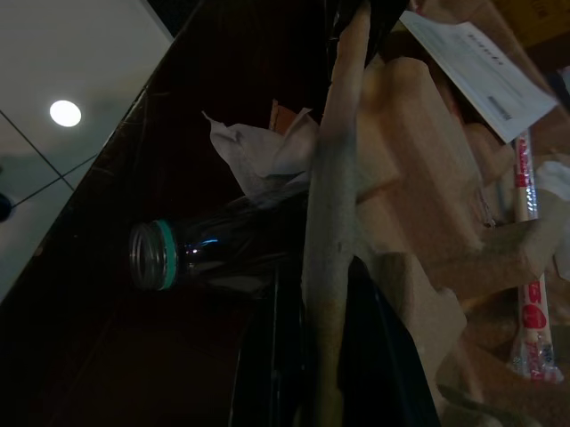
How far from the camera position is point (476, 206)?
140 mm

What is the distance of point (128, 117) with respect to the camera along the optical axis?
0.583ft

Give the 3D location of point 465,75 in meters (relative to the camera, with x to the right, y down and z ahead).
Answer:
(0.090, -0.067, 0.180)

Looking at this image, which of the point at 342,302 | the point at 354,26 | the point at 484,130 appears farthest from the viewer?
the point at 484,130

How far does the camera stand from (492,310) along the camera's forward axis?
0.480 feet

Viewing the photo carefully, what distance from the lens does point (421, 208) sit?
0.14 m

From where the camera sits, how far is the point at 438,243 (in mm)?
134

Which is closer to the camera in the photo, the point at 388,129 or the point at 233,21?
the point at 388,129

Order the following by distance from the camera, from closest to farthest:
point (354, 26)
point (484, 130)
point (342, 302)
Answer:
point (342, 302)
point (354, 26)
point (484, 130)

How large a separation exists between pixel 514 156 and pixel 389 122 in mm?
92

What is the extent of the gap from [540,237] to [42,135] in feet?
2.96

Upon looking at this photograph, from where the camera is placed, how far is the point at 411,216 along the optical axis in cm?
13.8

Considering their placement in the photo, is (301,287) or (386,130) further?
(386,130)

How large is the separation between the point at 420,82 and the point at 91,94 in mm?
875

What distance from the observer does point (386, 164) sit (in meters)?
0.14

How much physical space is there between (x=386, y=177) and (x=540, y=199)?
0.355 ft

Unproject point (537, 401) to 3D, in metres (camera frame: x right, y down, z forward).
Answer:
(0.092, 0.071, 0.131)

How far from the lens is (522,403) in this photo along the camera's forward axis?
132mm

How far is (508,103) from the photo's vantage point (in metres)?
0.19

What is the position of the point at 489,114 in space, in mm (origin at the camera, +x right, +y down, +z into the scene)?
(100, -46, 176)

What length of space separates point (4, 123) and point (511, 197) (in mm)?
901

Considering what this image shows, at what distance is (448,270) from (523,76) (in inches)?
6.14

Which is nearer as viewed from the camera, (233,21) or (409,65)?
(409,65)
